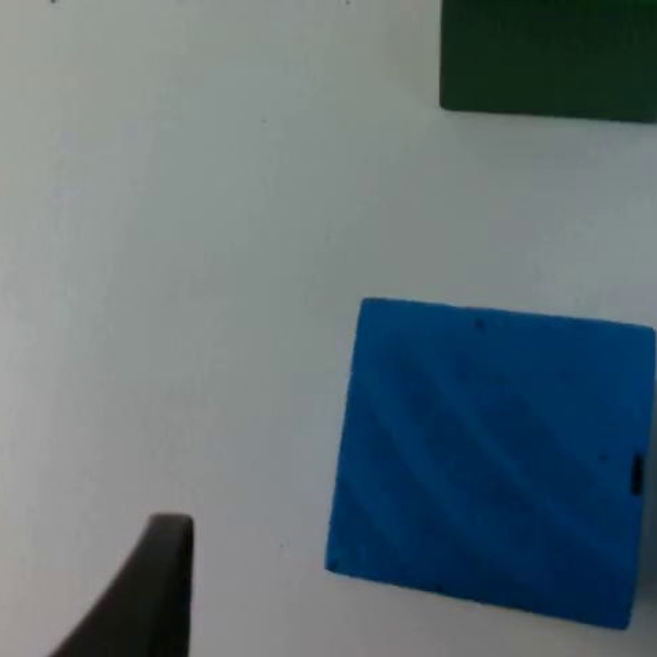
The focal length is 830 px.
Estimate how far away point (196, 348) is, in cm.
22.1
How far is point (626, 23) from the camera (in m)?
0.172
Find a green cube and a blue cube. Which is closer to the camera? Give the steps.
Green cube: at (548, 62), depth ≈ 19.1 cm
Blue cube: at (493, 459), depth ≈ 14.5 cm
Depths: 14.5 < 19.1
Closer: blue cube
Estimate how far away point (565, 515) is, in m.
0.140
